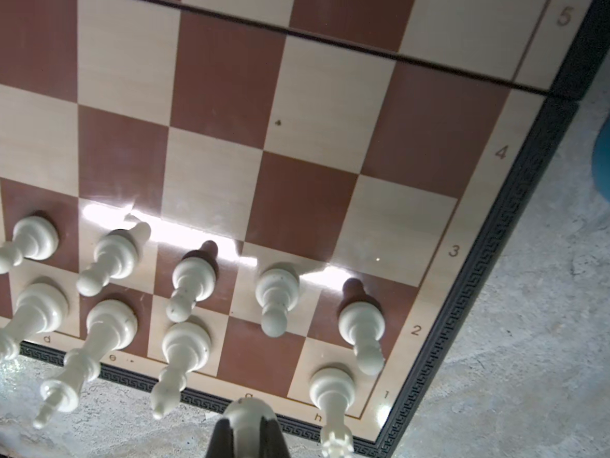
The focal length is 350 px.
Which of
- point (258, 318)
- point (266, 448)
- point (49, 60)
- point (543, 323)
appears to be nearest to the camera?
point (266, 448)

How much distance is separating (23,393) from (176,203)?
155mm

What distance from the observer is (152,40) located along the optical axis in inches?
3.91

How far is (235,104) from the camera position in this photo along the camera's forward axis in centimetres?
10.6

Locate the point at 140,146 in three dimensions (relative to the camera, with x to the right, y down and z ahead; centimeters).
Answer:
(-5.5, -2.6, 11.0)

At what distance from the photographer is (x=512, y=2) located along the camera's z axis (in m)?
0.10

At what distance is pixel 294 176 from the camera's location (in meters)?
0.12

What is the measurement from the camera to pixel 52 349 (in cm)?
14.0

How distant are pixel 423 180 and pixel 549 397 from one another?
11.8 centimetres

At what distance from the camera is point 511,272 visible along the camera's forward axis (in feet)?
0.48

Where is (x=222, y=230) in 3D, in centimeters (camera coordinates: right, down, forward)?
(-3.0, 0.1, 12.1)

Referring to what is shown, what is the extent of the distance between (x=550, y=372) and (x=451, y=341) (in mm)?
57

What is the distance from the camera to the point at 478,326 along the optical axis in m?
0.15

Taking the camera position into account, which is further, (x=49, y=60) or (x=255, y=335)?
(x=255, y=335)

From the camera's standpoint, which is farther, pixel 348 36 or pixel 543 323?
pixel 543 323

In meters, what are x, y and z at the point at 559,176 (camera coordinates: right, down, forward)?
(0.083, -0.016, 0.134)

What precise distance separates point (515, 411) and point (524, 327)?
0.04 meters

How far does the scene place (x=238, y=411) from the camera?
96 millimetres

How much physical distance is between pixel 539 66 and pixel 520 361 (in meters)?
0.11

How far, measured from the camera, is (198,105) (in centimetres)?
10.6

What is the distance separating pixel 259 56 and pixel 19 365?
0.19 metres

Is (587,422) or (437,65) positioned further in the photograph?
(587,422)

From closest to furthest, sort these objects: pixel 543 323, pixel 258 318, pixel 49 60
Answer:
pixel 49 60, pixel 258 318, pixel 543 323
